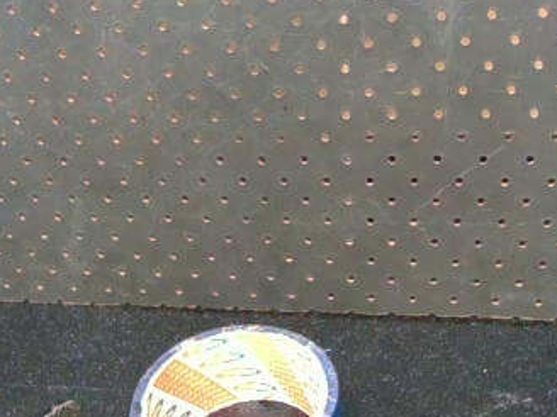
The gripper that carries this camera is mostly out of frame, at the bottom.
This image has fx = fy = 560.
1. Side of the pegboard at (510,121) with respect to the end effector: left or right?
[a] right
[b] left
a
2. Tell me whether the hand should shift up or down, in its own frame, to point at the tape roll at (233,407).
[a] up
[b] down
b
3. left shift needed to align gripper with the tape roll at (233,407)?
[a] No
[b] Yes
b
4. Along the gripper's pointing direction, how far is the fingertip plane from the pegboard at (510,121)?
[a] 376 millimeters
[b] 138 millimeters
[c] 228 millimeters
c
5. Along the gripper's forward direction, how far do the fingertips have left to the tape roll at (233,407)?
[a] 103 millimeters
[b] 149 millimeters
b
